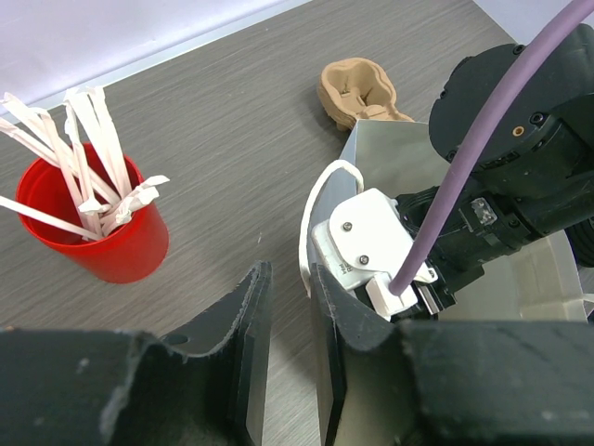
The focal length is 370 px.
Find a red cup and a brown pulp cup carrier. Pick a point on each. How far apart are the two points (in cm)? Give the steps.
Red cup: at (133, 251), depth ≈ 36.7 cm
Brown pulp cup carrier: at (355, 88), depth ≈ 58.4 cm
Difference across the image ≈ 35.7 cm
Depth difference = 58.4 - 36.7 = 21.7 cm
Total distance = √(difference across the image² + depth difference²) = √(35.7² + 21.7²) = 41.8 cm
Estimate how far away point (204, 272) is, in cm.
46.9
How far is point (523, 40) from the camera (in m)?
0.744
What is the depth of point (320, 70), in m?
0.622
